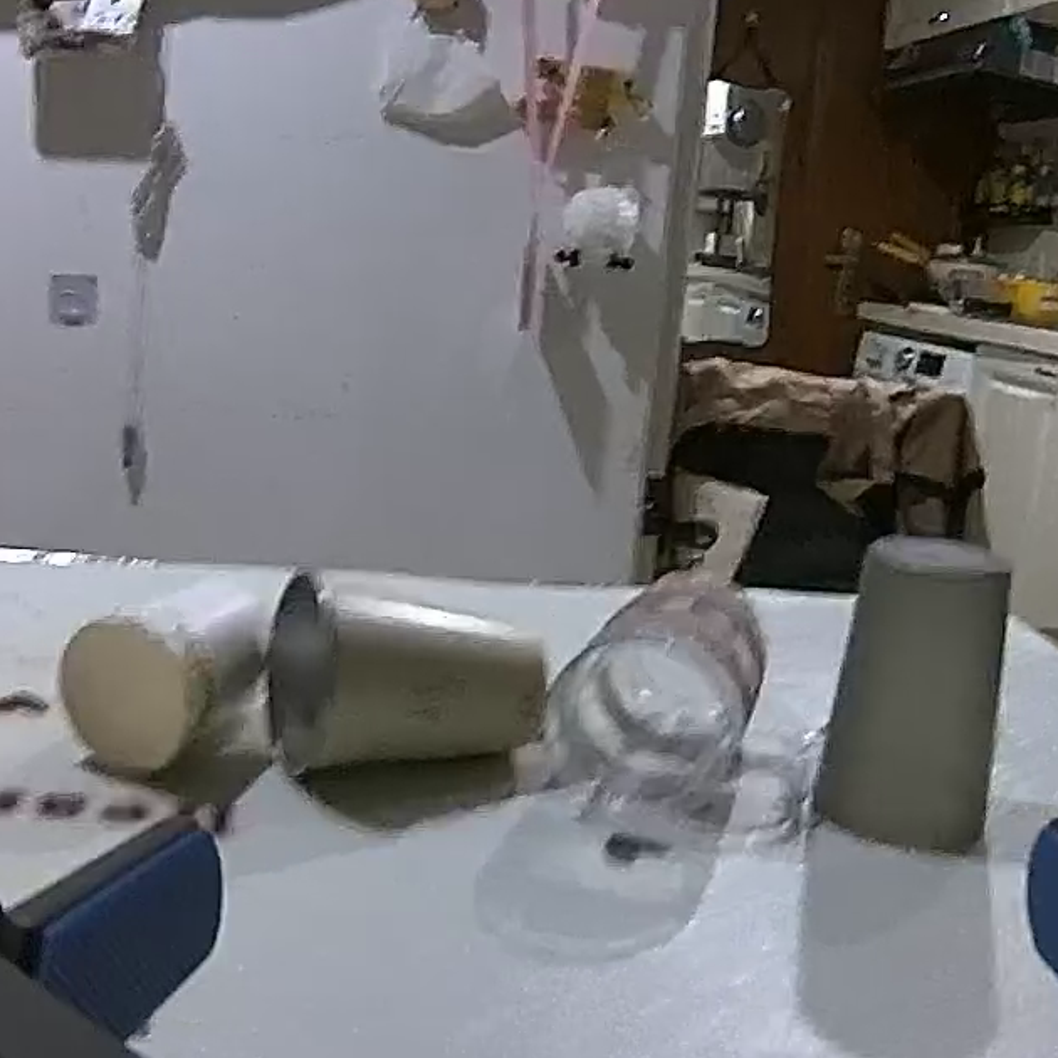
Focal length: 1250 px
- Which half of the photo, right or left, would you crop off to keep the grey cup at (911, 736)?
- Left.
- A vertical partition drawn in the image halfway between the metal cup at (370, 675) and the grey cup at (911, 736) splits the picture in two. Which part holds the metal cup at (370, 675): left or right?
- Left.
